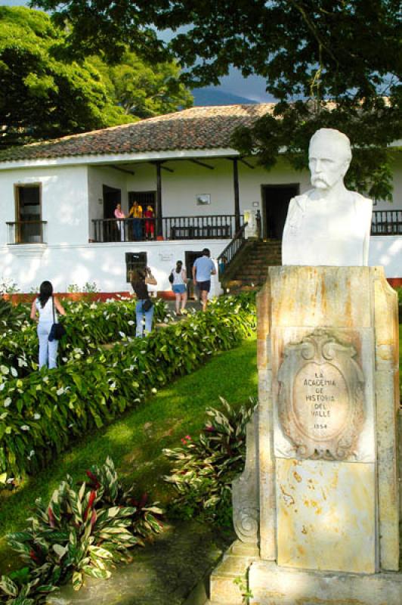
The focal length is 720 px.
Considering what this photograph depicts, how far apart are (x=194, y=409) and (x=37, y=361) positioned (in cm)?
309

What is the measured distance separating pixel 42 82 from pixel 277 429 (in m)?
25.4

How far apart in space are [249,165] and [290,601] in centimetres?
2225

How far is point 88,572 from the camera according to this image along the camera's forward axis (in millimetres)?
4508

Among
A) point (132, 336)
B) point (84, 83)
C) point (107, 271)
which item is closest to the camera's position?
point (132, 336)

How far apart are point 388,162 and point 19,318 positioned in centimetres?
666

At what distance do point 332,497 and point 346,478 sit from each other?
0.45 ft

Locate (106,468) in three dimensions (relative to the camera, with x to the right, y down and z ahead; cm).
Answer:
(-75, 131, 570)

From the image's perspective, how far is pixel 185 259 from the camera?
23422 mm

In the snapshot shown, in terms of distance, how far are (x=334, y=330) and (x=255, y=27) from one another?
24.1 feet

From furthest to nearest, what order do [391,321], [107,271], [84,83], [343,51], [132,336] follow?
[84,83], [107,271], [132,336], [343,51], [391,321]

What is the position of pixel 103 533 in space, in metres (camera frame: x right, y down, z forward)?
(-0.65, 1.55, 4.84)

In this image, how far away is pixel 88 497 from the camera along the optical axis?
5062 mm

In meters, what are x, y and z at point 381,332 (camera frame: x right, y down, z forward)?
(0.97, 0.16, 3.88)

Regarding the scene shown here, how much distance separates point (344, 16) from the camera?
372 inches

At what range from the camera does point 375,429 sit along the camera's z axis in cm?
390

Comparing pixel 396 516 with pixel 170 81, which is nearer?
pixel 396 516

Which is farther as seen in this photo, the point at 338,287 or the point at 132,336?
the point at 132,336

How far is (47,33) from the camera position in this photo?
2862cm

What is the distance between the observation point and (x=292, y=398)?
3.99 m

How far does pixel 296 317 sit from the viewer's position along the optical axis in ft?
13.1

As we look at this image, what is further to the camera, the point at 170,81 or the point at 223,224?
the point at 223,224

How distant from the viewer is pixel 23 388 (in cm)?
704
